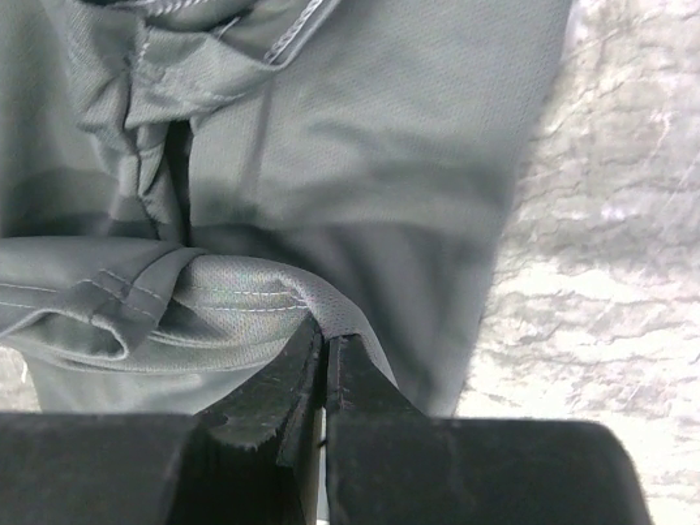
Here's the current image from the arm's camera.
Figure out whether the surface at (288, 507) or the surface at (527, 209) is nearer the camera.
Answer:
The surface at (288, 507).
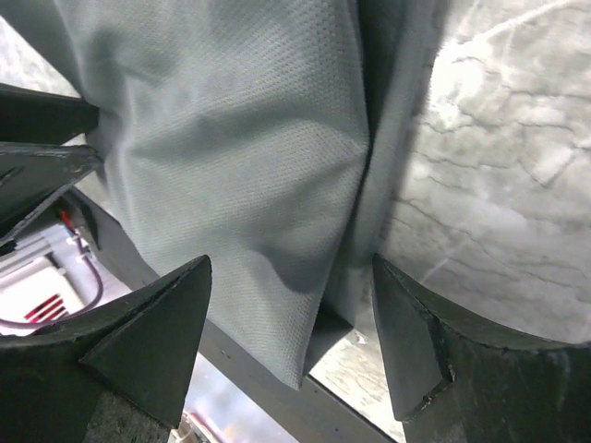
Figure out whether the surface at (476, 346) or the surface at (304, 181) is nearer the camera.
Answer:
The surface at (476, 346).
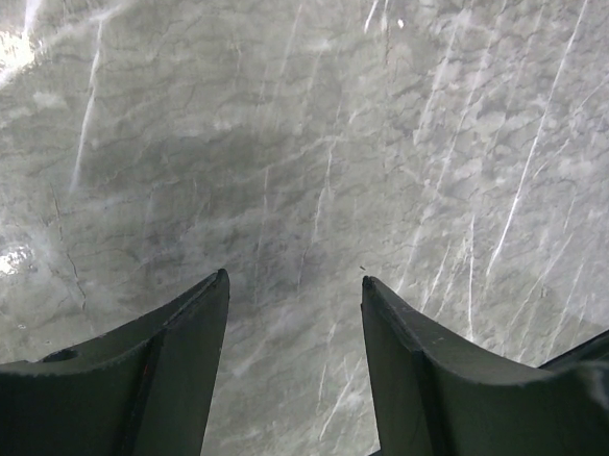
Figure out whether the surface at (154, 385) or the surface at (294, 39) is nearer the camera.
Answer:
The surface at (154, 385).
